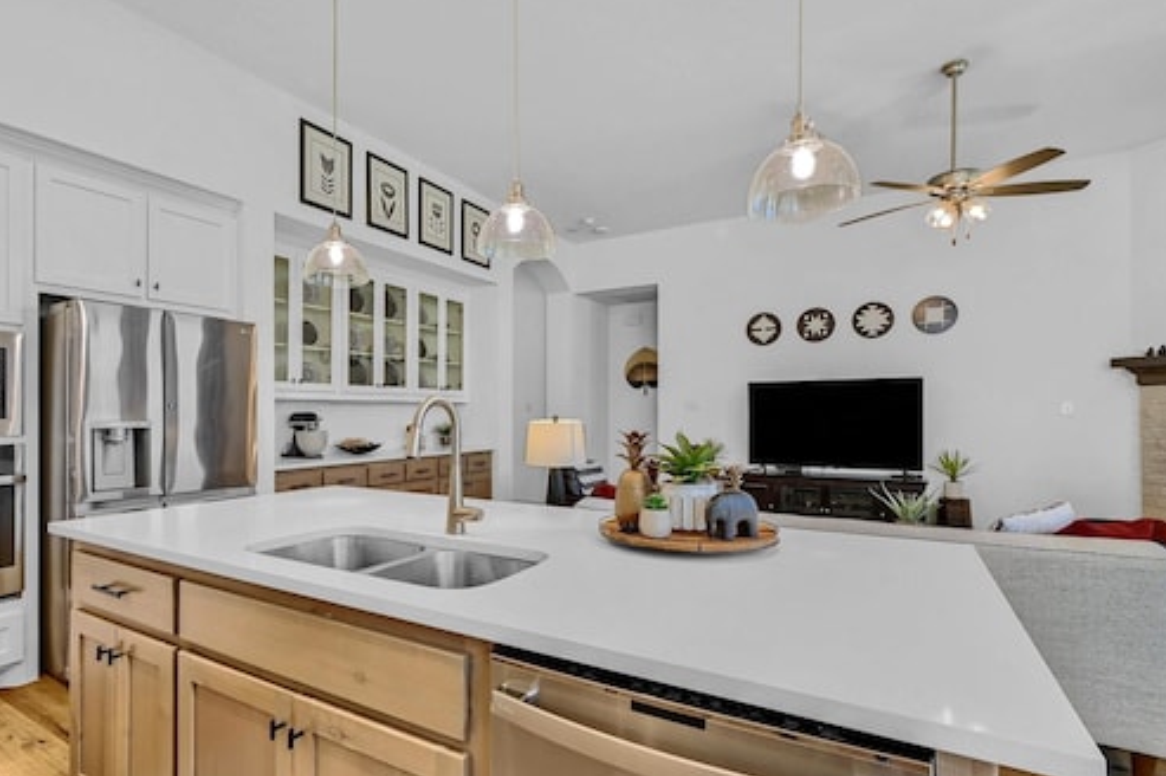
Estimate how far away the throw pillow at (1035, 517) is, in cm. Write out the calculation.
Endpoints: (996, 531), (1074, 510)
True size ≈ 36.1 cm
Size in pixels = √((1074 − 996)² + (531 − 510)²) = 81 px
Focal length ≈ 650 px
Distance from the camera = focal length × true size ÷ size in pixels = 650 × 36.1 ÷ 81 = 289.7 cm
